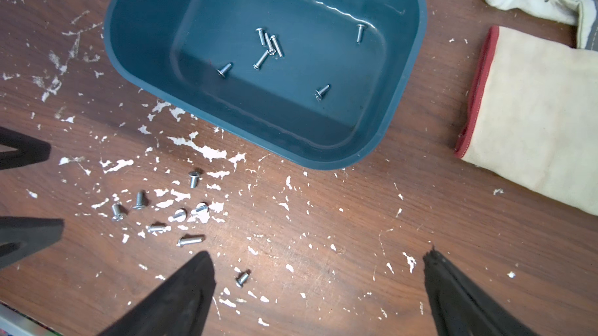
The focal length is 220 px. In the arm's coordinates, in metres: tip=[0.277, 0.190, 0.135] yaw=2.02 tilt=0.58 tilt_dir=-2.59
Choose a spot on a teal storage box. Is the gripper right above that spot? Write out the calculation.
Teal storage box: at (418, 35)
Going straight down, the gripper lands at: (324, 210)
Offset right in the picture ~ 0.070 m
Offset up in the picture ~ 0.132 m
Picture right, in the arm's axes = (cos(yaw), sin(yaw)) = (cos(2.02), sin(2.02)) = (-0.434, 0.901)
Picture up, in the arm's axes = (-sin(yaw), cos(yaw)) = (-0.901, -0.434)
Move = offset right * picture right + offset up * picture up = 0.070 * (-0.434, 0.901) + 0.132 * (-0.901, -0.434) = (-0.149, 0.006) m
Goal = tip + move = (0.277, 0.190) + (-0.149, 0.006) = (0.128, 0.196) m
Distance to move = sqrt((-0.149)**2 + 0.006**2) = 0.149 m
Lined up (within 0.02 m)? 0.149 >= 0.02, so no
